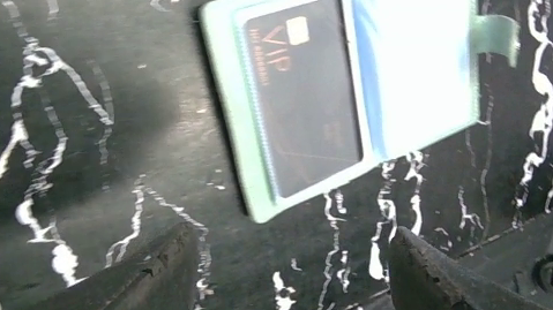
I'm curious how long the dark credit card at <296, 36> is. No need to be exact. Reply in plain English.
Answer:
At its longest, the dark credit card at <296, 36> measures roughly 3 inches.
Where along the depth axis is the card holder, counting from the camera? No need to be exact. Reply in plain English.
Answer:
Seen from the camera, the card holder lies at a depth of 9 inches.
